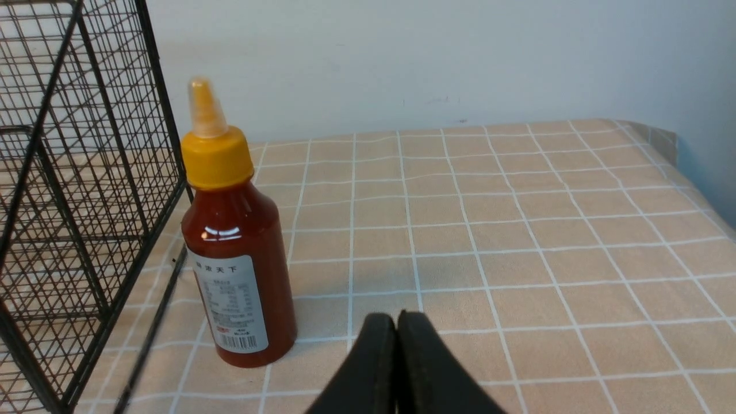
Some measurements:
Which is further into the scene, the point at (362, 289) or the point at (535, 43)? the point at (535, 43)
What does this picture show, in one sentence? It shows a yellow-capped, dark red bottle standing beside a black wire mesh structure on a tan tiled surface.
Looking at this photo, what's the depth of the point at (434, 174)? 49.3 cm
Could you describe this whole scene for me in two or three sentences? A dark red bottle with a yellow cap and a pale tip stands on a tan tiled surface with light grout lines. To its left is a black wire mesh basket or rack, and a plain pale wall is behind. The dark tips of a gripper show at the bottom edge.
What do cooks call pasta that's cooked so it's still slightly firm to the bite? Al dente
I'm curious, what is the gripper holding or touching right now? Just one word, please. Nothing
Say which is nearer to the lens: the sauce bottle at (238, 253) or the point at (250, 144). the sauce bottle at (238, 253)
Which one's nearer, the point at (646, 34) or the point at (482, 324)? the point at (482, 324)
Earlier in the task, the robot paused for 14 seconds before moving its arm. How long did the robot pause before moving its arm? It paused for 14 seconds.
